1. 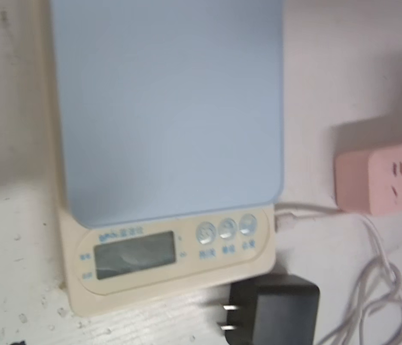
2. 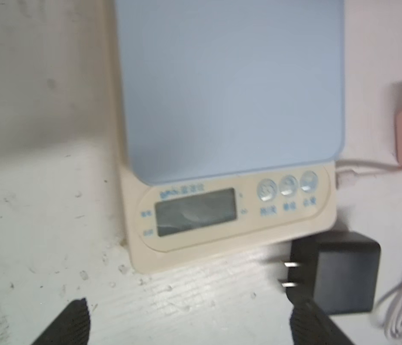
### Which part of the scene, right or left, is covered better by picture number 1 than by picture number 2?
right

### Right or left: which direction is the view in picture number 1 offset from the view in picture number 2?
right

